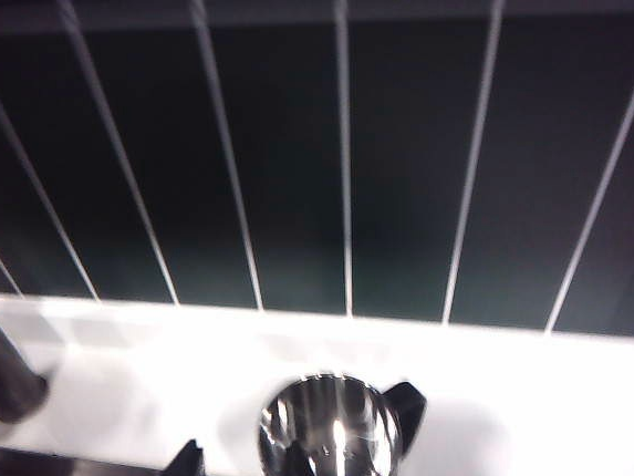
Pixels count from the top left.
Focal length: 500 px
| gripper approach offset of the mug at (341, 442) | 151 mm |
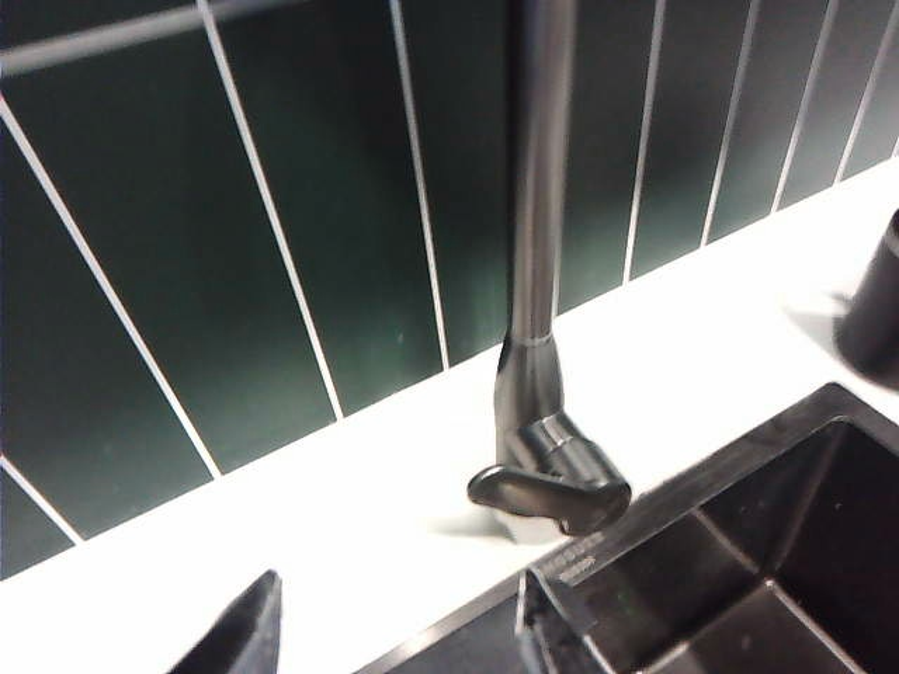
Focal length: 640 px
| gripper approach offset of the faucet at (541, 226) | 200 mm |
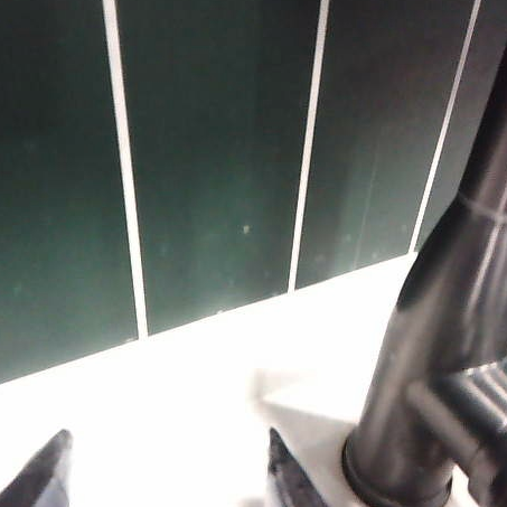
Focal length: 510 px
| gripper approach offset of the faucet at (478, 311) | 70 mm |
